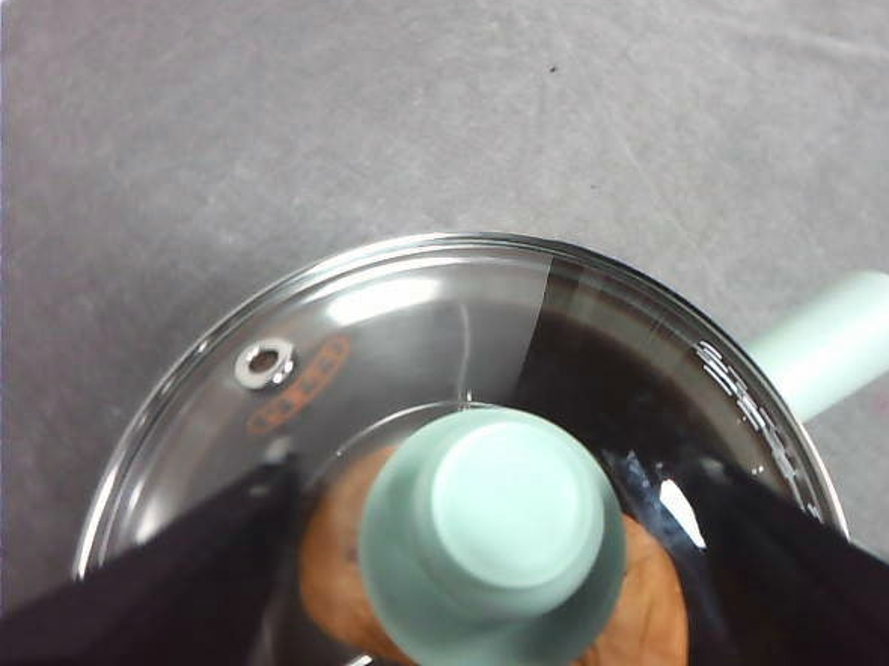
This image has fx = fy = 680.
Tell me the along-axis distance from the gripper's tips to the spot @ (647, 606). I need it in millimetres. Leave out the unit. 11
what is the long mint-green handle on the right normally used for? it's for holding and lifting the cookware.
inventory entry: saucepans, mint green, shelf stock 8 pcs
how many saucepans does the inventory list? 8 pcs
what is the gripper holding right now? nothing, its fingers look open
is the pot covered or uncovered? it's covered with a clear glass lid.
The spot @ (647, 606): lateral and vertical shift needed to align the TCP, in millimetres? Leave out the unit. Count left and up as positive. (-32, -42)
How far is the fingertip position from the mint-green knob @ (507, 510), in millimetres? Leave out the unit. 19
